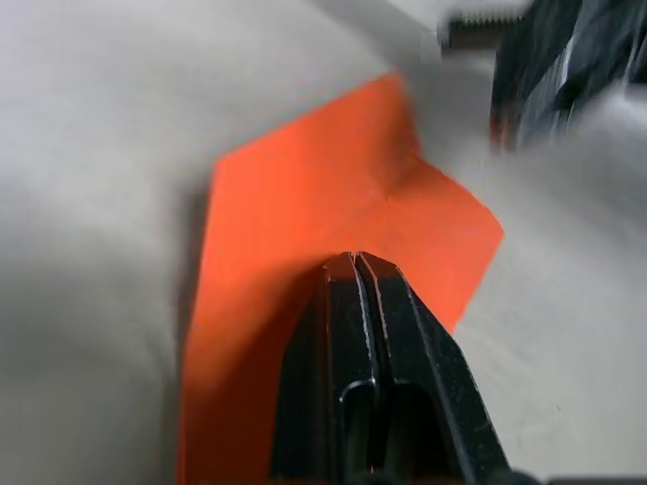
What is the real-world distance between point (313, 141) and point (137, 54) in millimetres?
56

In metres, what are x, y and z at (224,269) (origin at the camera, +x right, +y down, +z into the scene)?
(-0.020, 0.006, 0.083)

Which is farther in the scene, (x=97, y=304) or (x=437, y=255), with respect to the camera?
(x=437, y=255)

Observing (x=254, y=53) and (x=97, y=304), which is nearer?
(x=97, y=304)

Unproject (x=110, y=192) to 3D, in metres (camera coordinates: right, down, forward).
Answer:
(-0.048, -0.011, 0.090)

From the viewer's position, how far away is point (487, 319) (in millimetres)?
115

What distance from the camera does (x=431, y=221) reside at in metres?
0.117

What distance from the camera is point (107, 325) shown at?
3.07 inches

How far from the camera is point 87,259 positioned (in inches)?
3.22

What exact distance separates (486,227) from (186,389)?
0.100 meters

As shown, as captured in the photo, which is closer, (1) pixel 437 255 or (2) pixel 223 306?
(2) pixel 223 306

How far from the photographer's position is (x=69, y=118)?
3.73 inches

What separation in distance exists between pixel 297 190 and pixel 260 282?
0.028 m

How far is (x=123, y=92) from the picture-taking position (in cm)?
10.4

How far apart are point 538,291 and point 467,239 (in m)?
0.031

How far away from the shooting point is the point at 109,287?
81 millimetres

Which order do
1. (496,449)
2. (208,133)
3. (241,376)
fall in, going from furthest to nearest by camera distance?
(208,133) > (241,376) > (496,449)

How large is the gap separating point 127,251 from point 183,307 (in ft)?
0.056

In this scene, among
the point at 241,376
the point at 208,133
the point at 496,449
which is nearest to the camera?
the point at 496,449

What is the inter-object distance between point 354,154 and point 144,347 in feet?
0.248

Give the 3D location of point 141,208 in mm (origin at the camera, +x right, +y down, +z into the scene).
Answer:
(-42, -8, 91)

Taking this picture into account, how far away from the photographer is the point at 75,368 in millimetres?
72

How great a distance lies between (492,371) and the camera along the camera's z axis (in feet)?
0.345
